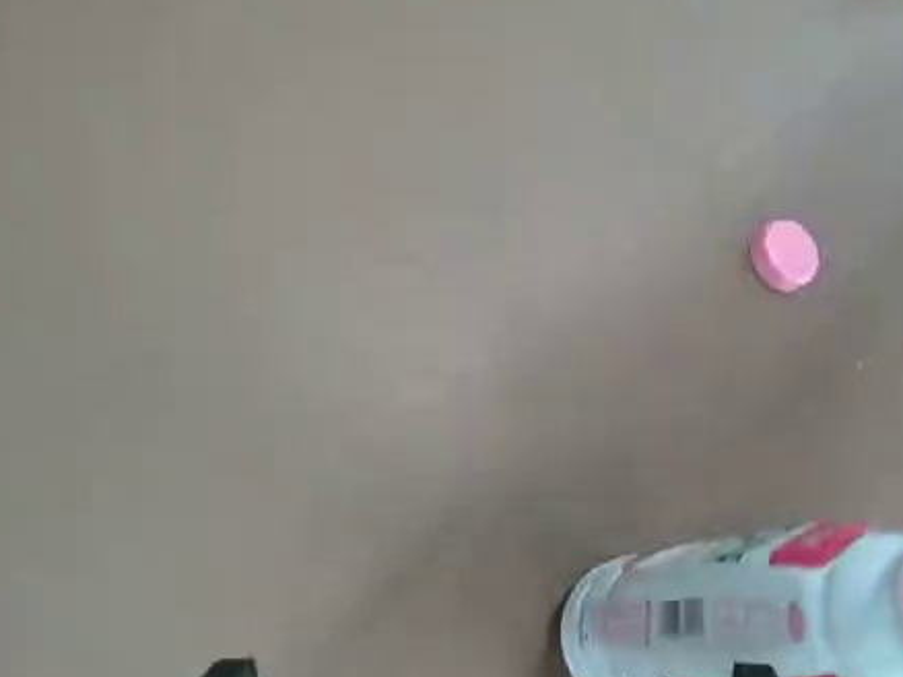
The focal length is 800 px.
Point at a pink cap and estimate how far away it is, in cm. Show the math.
Position in the image: (782, 248)
Endpoints: (785, 221), (785, 292)
Size in pixels = 292 - 221 = 71 px
True size ~ 4.2 cm
Depth = focal length * true size / size in pixels = 800 * 4.2 / 71 = 47.3 cm
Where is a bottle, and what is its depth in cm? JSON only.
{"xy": [875, 624], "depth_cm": 20.9}
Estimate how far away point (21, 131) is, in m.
0.31
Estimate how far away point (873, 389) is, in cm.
46.7
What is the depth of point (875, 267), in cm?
49.5
